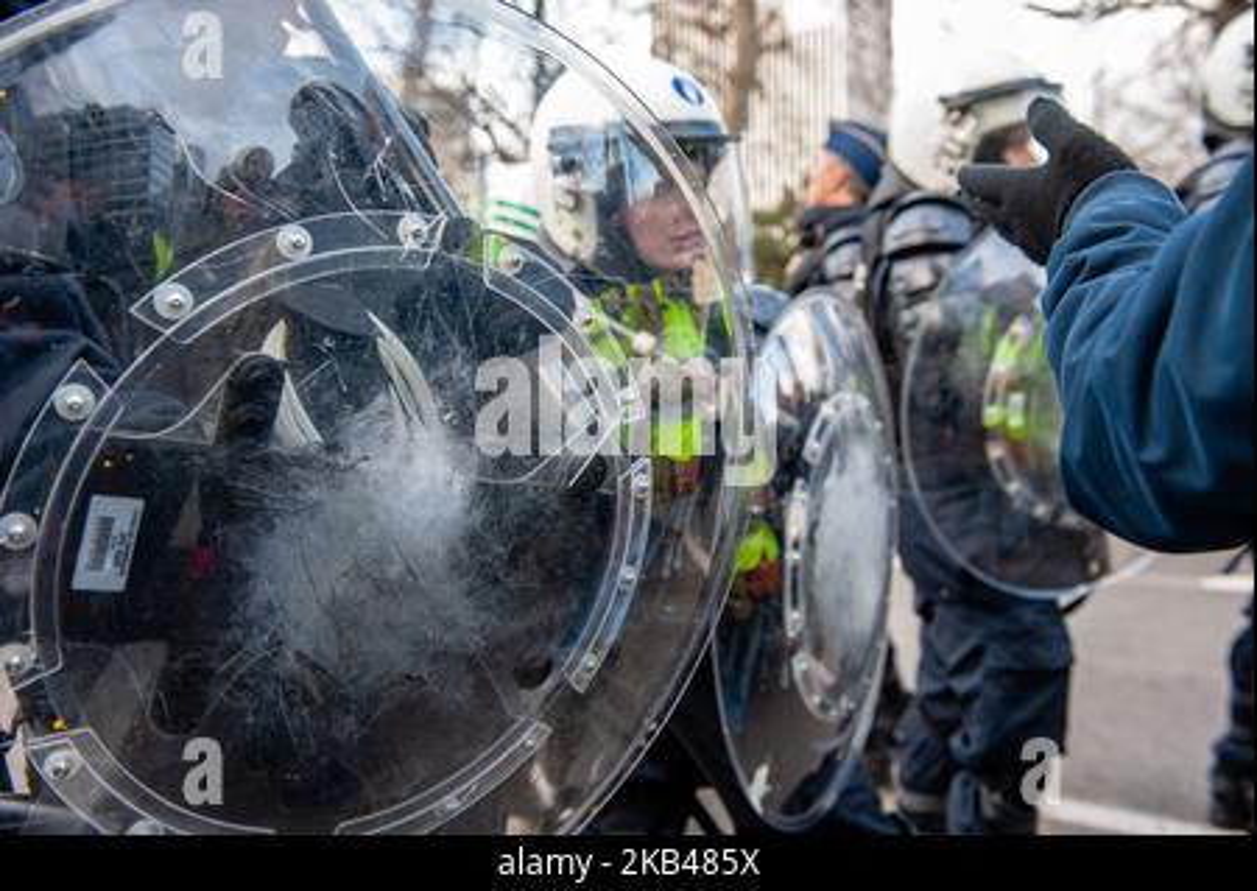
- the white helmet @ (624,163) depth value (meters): 2.9
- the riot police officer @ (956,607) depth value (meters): 4.9
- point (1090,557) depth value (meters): 4.7
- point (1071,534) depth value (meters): 4.6
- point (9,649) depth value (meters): 2.5
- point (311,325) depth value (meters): 2.6
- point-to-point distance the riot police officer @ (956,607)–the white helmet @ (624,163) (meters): 2.3
